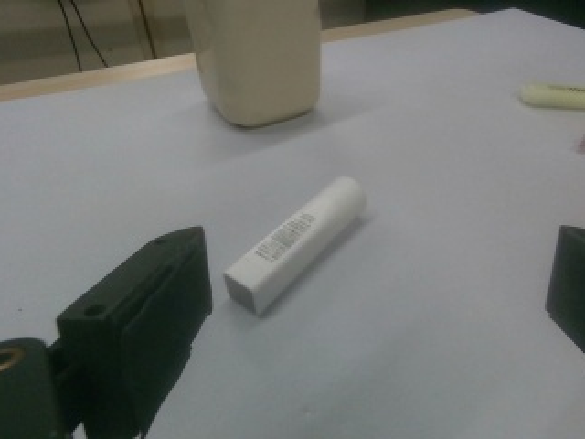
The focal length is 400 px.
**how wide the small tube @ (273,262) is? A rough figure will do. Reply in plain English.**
For the small tube @ (273,262), the width is 1 inch.

